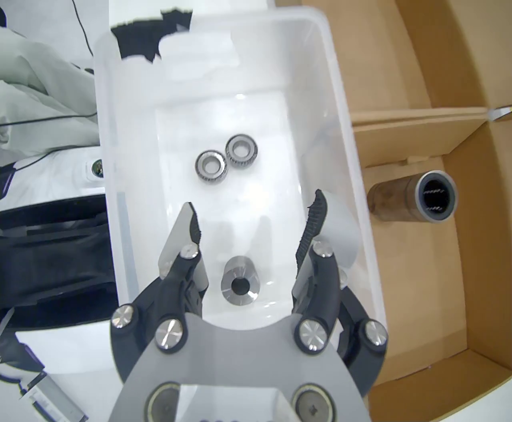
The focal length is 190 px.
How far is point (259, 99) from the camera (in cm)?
24.6
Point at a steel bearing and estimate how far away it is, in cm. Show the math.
Location: (241, 148)
Edge pixels: (241, 134), (241, 167)
Size in pixels = 167 - 134 = 33 px
Real size ≈ 3.9 cm
Distance from the camera = focal length × real size / size in pixels = 190 × 3.9 / 33 = 22.5 cm
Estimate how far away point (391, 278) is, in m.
0.235
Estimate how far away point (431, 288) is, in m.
0.235
